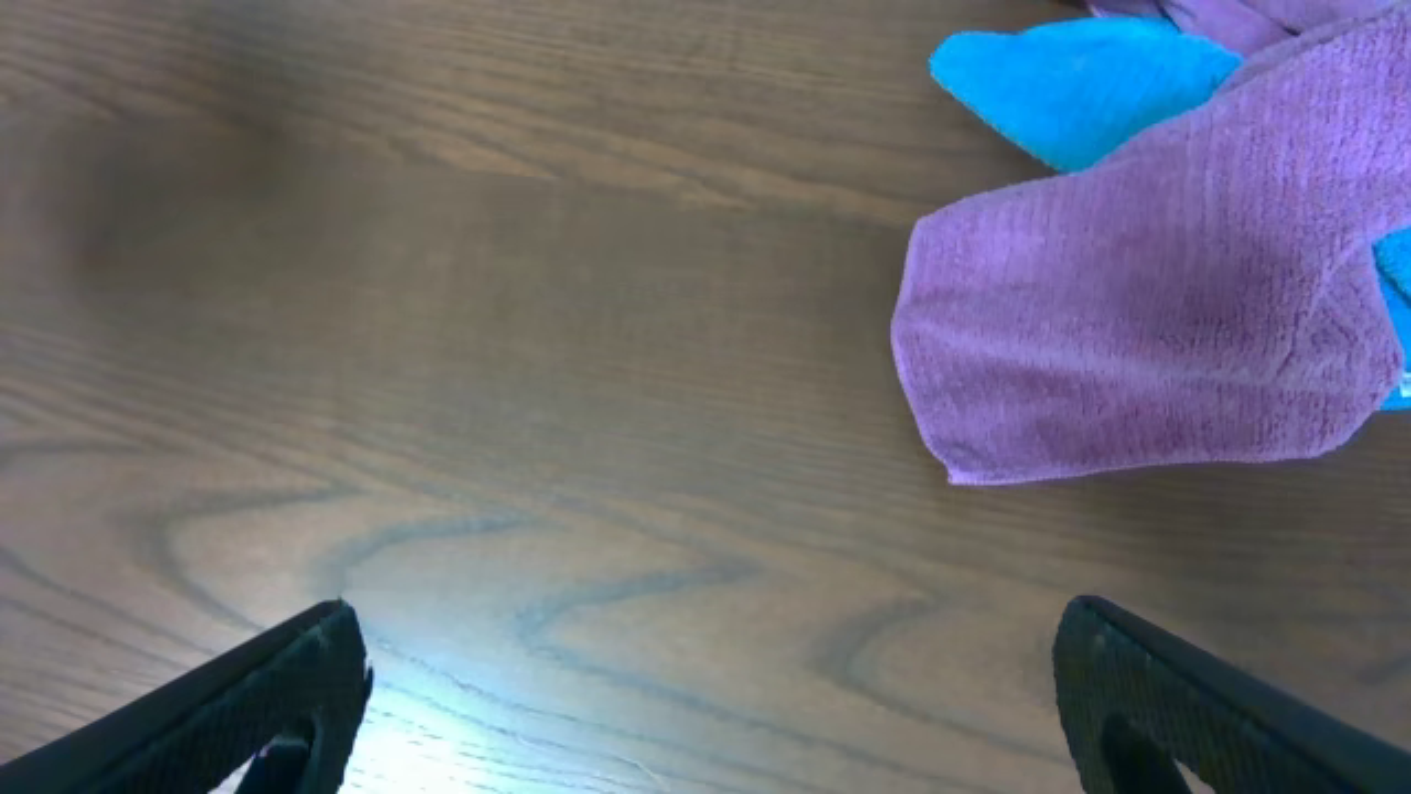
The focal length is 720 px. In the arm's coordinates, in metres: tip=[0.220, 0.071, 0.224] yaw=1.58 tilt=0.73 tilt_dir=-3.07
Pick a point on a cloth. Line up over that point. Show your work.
Cloth: at (1143, 327)
Spot straight below the gripper: (730, 630)
Offset right in the image ≈ 0.168 m
Offset up in the image ≈ 0.118 m
Image right, in the arm's axes = (cos(yaw), sin(yaw)) = (cos(1.58), sin(1.58)) = (-0.009, 1.000)
Image up, in the arm's axes = (-sin(yaw), cos(yaw)) = (-1.000, -0.009)
Move = offset right × image right + offset up × image up = 0.168 × (-0.009, 1.000) + 0.118 × (-1.000, -0.009) = (-0.120, 0.167) m
Goal = tip + move = (0.220, 0.071) + (-0.120, 0.167) = (0.100, 0.238) m
Distance to move = √((-0.120)² + 0.167²) = 0.206 m
Lined up before the move (within 0.02 m)? 0.206 ≥ 0.02, so no
